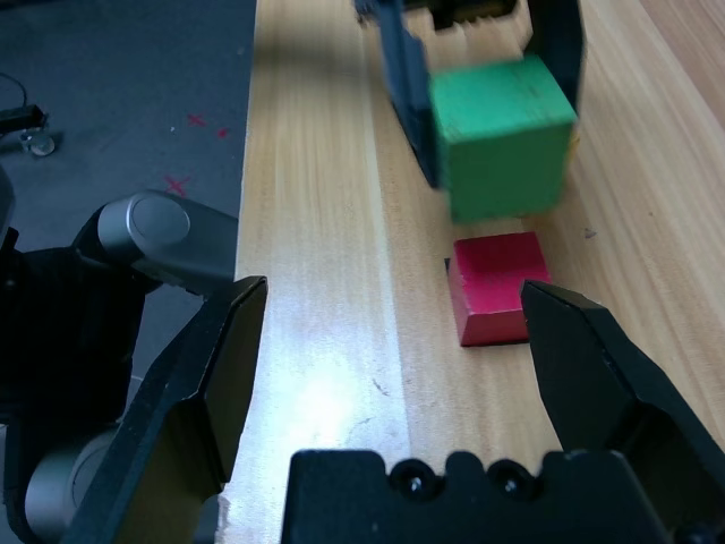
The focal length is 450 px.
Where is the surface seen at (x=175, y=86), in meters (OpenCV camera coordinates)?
(-0.665, -0.681, 1.632)

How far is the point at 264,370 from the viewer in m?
0.232

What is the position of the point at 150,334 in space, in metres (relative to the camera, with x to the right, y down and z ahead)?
(-0.532, 0.164, 1.152)

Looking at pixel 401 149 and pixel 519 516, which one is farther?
pixel 401 149

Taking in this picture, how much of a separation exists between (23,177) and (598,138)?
1770 mm

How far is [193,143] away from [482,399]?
4.791 ft

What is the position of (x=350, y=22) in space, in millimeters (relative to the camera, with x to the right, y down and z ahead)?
(-4, -211, 375)

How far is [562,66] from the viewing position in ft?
0.552

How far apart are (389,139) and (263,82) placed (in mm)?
118

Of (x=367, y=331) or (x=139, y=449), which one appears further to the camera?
(x=367, y=331)

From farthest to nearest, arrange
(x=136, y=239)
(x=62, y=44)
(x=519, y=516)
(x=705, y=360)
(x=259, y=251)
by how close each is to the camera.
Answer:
(x=62, y=44), (x=136, y=239), (x=259, y=251), (x=705, y=360), (x=519, y=516)

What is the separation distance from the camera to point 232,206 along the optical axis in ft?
4.254

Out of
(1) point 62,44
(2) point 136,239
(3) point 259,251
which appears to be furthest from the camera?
(1) point 62,44

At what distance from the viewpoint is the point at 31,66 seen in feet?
6.044

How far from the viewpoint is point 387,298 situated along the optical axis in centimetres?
24.7

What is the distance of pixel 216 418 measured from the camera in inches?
3.38

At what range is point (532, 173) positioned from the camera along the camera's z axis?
156 mm

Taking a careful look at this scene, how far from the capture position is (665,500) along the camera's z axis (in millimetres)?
74

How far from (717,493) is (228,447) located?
0.276ft

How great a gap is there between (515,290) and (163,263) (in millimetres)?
351

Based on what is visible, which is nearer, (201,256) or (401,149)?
(401,149)

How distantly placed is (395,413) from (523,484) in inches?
6.36

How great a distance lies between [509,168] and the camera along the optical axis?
0.154 meters
